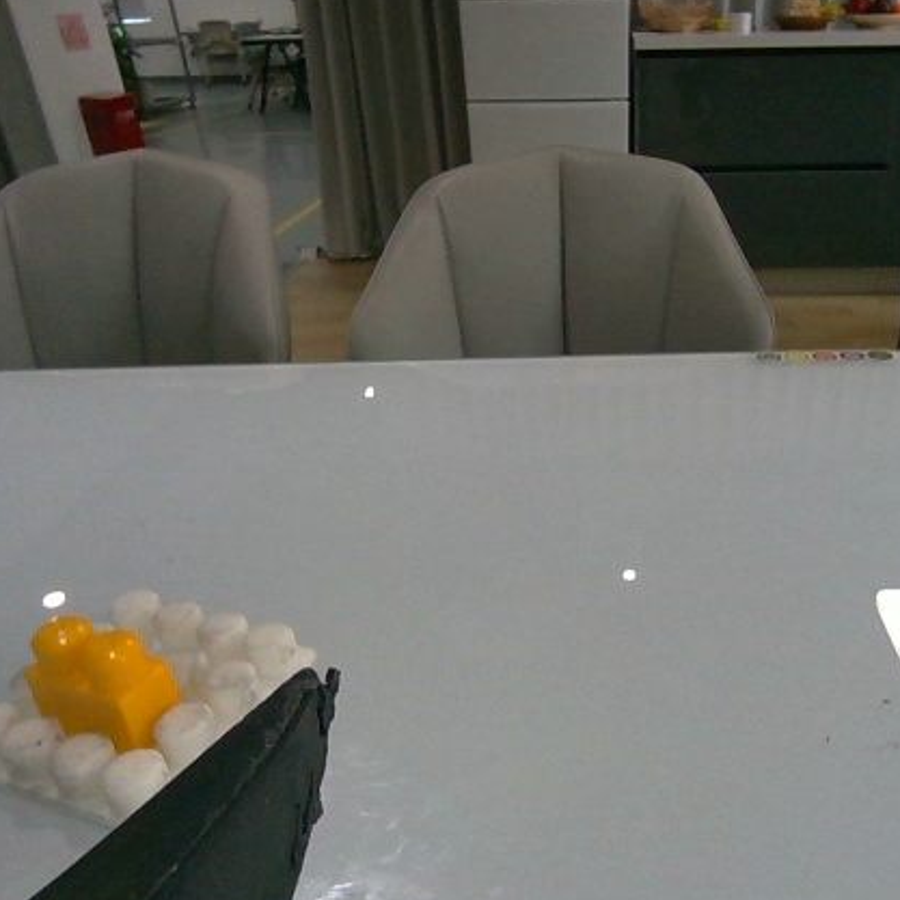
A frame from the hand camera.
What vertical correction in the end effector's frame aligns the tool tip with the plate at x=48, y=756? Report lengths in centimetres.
down: 24.1 centimeters
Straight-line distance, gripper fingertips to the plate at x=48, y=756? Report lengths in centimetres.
40.7 centimeters
